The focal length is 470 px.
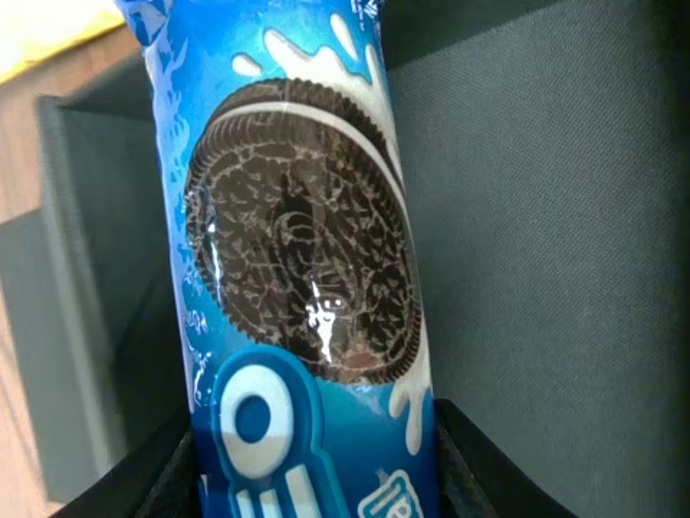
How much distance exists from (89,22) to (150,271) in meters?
0.136

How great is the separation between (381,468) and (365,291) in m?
0.028

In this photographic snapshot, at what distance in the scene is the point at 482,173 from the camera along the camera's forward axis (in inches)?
5.99

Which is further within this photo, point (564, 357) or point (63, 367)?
point (63, 367)

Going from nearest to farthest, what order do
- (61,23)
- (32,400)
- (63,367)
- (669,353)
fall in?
1. (669,353)
2. (61,23)
3. (63,367)
4. (32,400)

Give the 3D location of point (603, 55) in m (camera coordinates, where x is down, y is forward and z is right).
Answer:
(-0.056, 0.133, 0.071)

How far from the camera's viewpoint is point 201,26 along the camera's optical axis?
0.077 meters

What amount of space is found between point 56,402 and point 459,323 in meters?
0.282

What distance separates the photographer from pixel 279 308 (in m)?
0.072

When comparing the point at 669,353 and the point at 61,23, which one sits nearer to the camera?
the point at 669,353

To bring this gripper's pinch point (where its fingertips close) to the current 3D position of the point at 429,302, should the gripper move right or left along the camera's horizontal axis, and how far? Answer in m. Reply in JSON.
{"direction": "right", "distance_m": 0.036}

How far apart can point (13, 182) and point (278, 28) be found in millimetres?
307

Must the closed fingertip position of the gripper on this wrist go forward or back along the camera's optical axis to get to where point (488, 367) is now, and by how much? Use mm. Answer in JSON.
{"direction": "forward", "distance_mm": 64}

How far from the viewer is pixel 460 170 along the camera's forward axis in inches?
6.11

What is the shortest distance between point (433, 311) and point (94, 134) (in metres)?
0.125

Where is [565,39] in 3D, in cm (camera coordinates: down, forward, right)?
(-6.3, 13.7, 6.3)

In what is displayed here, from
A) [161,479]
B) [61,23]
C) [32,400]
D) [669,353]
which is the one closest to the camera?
[161,479]

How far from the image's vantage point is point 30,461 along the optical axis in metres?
0.334

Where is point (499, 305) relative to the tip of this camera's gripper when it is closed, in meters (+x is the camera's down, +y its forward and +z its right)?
(-0.019, 0.060, 0.057)

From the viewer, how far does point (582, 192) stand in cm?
13.9

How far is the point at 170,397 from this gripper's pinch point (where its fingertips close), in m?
0.077

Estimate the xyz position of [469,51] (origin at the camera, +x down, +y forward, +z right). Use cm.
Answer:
(-6.6, 15.0, 3.9)

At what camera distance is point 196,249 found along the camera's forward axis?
7.6cm

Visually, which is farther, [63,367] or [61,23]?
[63,367]

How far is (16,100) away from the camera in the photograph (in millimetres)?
284

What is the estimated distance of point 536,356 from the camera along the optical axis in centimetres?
15.1

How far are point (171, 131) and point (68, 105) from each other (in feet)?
0.250
